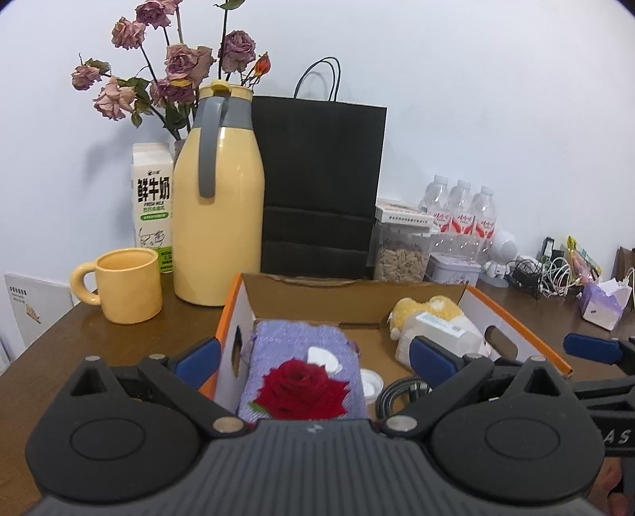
**Question:** More than 7 inches between the camera and the purple cloth at 294,337? True or false?
**Answer:** True

**Question:** what is distance of the red rose at 304,387 to the camera
**Answer:** About 6.8 inches

**Question:** For this image, determine the depth of the yellow flask at 218,206.
**Answer:** About 14.2 inches

**Question:** Which sits closer to the camera, the yellow mug at 129,284 or point 458,64, in this frame?
**Answer:** The yellow mug at 129,284

**Question:** the depth at point 497,330?
**Answer:** About 12.6 inches

**Question:** Is point 80,378 more distant from the camera than 5.2 inches? True or false?
**Answer:** False

**Question:** What depth would a depth sensor at the camera report for point 188,116?
**Answer:** About 17.5 inches

**Question:** How far away from the viewer does point 116,290 sit?
**Answer:** About 12.1 inches

